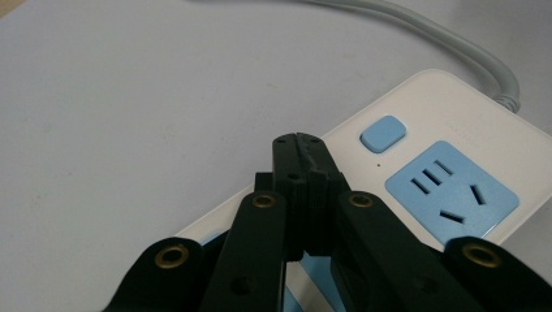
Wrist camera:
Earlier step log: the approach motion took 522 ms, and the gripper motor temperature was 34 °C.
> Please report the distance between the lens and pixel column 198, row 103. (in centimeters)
16.7 cm
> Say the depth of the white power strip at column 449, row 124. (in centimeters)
11.2 cm
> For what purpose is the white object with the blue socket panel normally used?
It is normally used to supply mains electricity to plugged-in devices.
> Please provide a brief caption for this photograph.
Black gripper above a white and blue power strip
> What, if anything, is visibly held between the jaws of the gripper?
Nothing is visibly held between the closed jaws of the gripper.
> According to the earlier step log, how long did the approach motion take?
The approach motion took 522 ms.
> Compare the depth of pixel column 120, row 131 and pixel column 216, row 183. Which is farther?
pixel column 120, row 131
